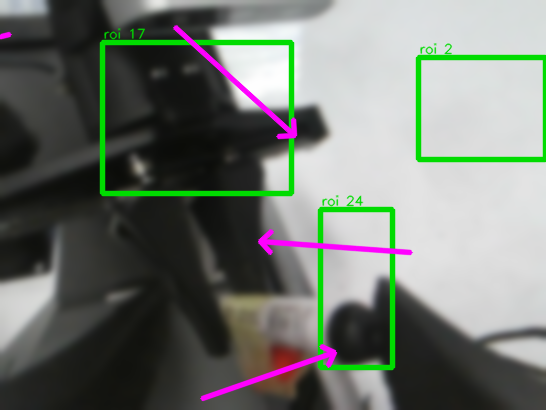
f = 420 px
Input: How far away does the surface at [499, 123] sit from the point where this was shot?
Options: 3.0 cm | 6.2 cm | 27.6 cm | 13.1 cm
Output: 27.6 cm
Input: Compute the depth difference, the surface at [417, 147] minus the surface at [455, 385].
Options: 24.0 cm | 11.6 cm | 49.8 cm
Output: 24.0 cm
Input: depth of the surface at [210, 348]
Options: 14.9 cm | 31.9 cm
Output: 14.9 cm
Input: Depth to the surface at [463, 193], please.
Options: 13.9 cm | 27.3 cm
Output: 27.3 cm
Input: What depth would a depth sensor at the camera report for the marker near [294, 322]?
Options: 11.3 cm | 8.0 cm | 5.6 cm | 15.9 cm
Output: 11.3 cm
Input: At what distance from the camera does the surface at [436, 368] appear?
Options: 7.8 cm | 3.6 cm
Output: 7.8 cm
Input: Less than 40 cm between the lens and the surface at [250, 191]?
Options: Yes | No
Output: Yes
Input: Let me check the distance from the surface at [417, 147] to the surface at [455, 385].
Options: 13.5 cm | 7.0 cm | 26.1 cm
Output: 26.1 cm
